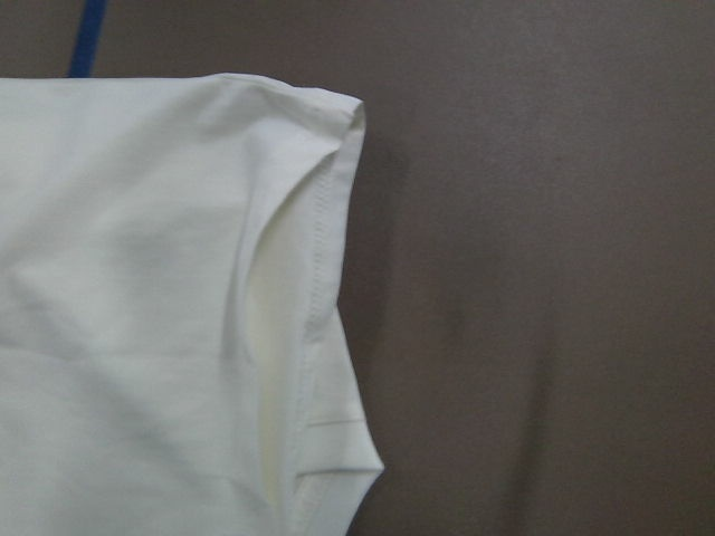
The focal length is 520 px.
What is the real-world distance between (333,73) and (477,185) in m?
0.086

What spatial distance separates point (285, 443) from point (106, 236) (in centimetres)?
12.2

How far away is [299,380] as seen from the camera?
0.716 feet

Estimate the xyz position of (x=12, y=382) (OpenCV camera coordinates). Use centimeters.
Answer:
(-14.8, 5.0, 22.0)

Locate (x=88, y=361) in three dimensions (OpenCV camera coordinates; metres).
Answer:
(-0.115, 0.041, 0.221)

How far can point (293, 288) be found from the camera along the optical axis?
22.5 cm

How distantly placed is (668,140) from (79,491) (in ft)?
1.003

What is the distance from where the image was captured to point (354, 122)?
0.233 meters

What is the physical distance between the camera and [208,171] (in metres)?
0.238

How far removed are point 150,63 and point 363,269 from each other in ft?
0.461

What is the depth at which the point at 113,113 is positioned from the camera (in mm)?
237

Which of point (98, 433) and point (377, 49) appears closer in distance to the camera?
point (98, 433)

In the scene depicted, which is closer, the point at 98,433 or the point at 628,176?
the point at 98,433

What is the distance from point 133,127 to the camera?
0.237 meters

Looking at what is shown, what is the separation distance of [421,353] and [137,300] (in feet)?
0.418

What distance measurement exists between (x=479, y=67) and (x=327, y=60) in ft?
0.236

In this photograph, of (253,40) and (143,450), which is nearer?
(143,450)

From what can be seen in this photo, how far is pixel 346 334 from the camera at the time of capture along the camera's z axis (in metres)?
0.233

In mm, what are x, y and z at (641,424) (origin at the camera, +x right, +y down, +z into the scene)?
(126, 71, 229)

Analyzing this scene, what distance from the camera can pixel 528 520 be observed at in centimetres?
22.5

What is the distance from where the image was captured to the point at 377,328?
23.3cm
